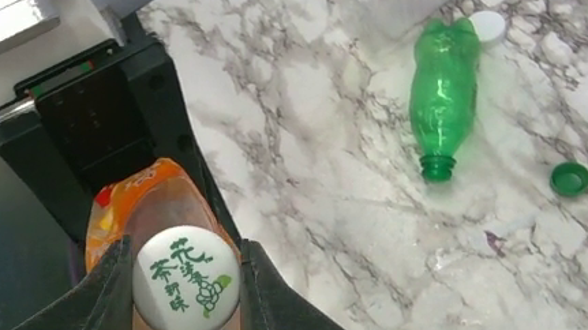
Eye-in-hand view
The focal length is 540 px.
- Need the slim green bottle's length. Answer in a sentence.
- The object referred to as the slim green bottle is roughly 0.154 meters long.
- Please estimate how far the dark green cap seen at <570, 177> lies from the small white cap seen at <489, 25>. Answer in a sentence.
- From the dark green cap seen at <570, 177> to the small white cap seen at <489, 25> it is 0.182 meters.
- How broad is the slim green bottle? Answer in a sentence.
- The estimated width of the slim green bottle is 0.058 meters.
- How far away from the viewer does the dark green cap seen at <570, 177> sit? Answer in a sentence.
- In camera coordinates, the dark green cap seen at <570, 177> has a depth of 0.466 meters.
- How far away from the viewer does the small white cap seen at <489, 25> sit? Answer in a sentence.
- The distance from the camera to the small white cap seen at <489, 25> is 0.550 meters.
